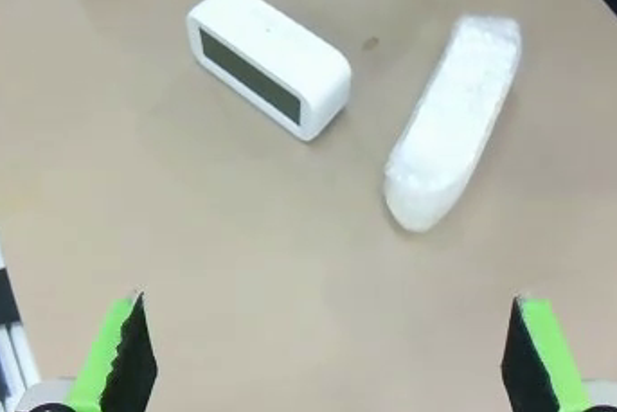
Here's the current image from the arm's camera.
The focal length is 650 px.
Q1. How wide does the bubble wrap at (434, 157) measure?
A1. 2.2 in.

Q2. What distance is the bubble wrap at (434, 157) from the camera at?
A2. 16.9 in.

